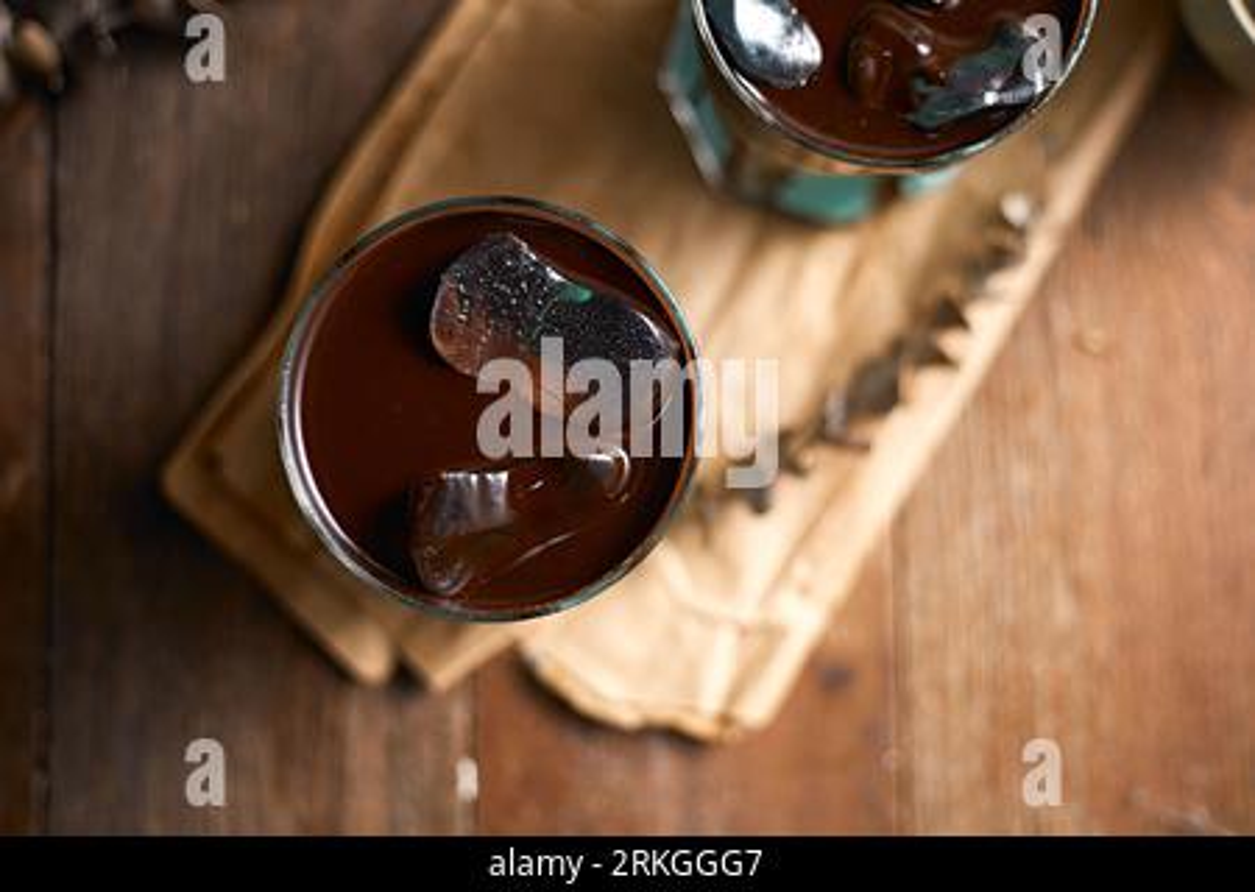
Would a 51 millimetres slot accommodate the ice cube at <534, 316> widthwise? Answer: yes
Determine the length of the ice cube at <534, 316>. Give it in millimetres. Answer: 48
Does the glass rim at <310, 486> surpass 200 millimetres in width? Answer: no
